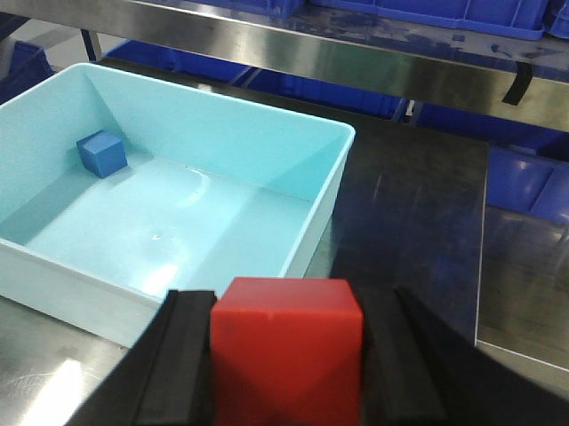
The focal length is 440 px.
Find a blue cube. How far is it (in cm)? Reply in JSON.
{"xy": [102, 153], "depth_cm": 47.7}
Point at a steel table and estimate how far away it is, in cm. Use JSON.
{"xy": [418, 204], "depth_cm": 48.5}
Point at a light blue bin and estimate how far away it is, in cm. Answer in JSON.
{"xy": [324, 200], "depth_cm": 35.8}
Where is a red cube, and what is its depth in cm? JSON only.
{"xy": [286, 351], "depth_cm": 9.7}
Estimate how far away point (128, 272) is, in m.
0.395
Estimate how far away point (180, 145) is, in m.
0.498
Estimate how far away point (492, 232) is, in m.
1.071
